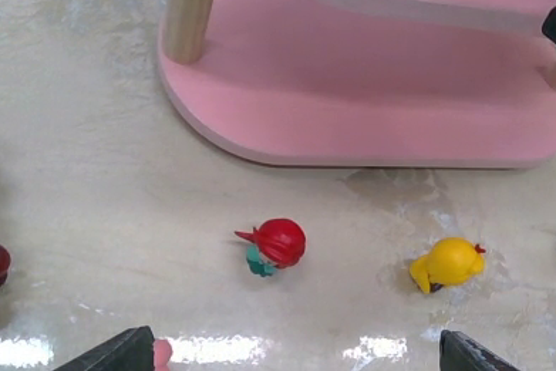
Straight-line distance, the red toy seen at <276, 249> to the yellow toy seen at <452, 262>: 12.9 cm.
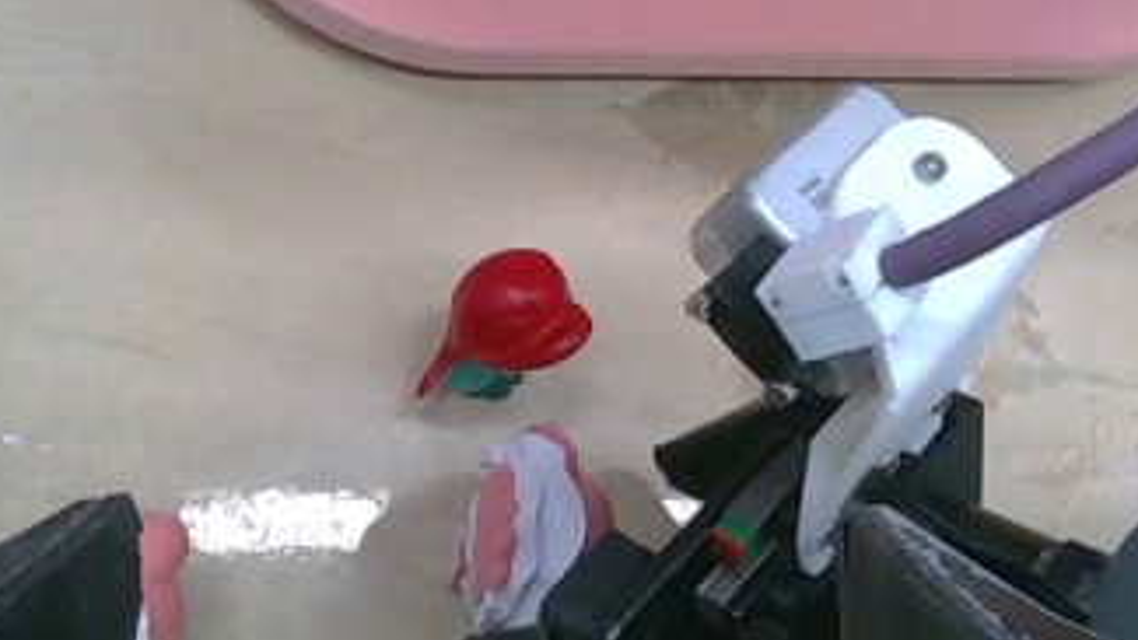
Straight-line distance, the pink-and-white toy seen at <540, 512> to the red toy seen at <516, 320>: 5.5 cm.
